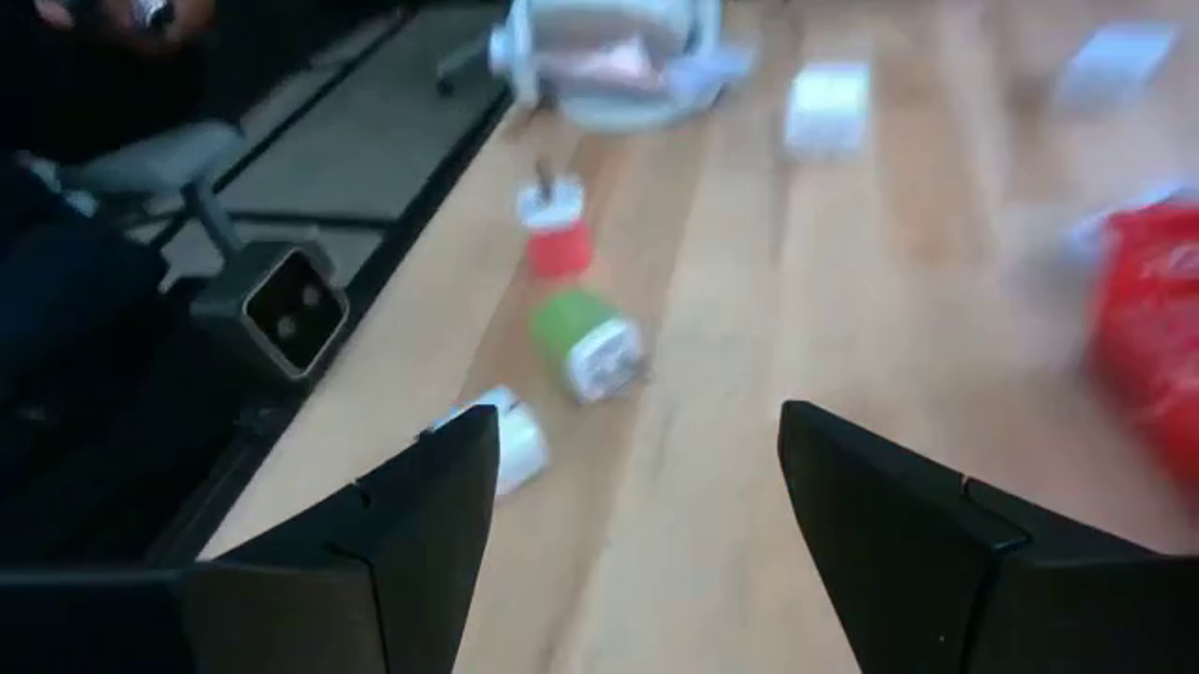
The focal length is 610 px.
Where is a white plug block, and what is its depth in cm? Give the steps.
Pixel: (827, 130)
Edge pixels: (787, 110), (870, 110)
Size in the image = 870 - 787 = 83 px
Actual size ≈ 4.2 cm
Distance from the camera = focal length · actual size / size in the image = 610 · 4.2 / 83 = 30.9 cm
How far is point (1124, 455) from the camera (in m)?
0.195
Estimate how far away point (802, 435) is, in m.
0.096
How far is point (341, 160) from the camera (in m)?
2.085
